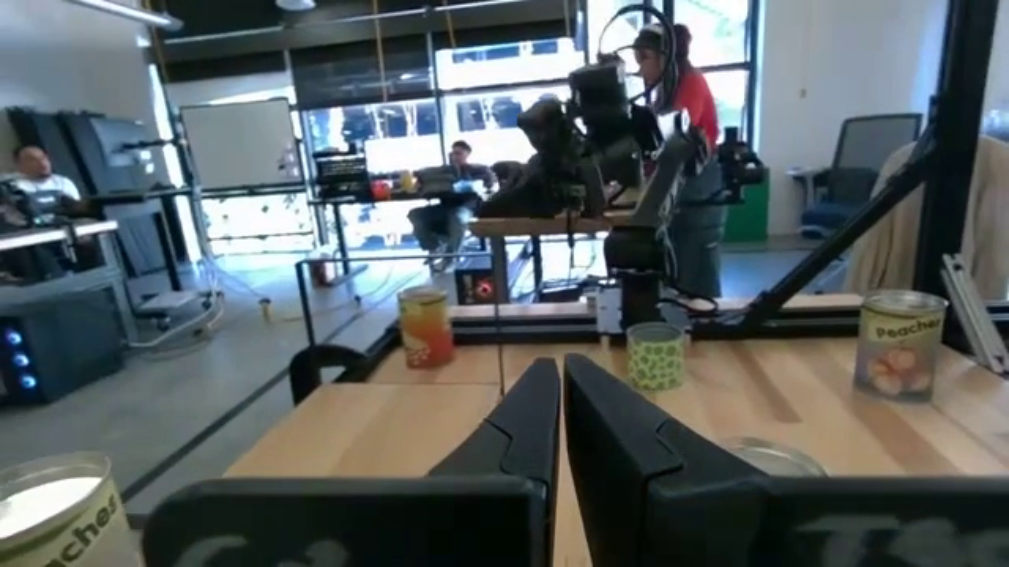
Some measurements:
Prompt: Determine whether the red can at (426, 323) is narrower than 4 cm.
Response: no

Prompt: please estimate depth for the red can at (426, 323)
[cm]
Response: Maybe 65.5 cm.

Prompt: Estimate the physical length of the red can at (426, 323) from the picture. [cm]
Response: That's around 10.6 cm.

